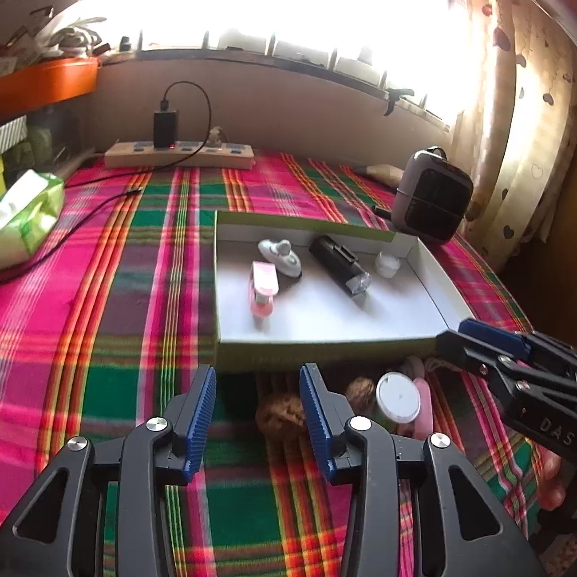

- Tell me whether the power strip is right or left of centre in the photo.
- Left.
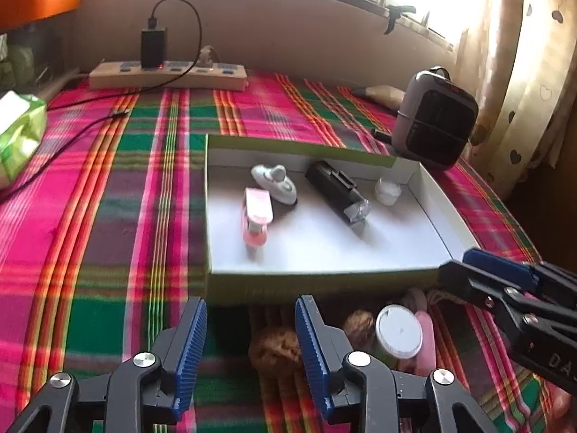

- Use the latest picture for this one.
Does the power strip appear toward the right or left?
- Left.
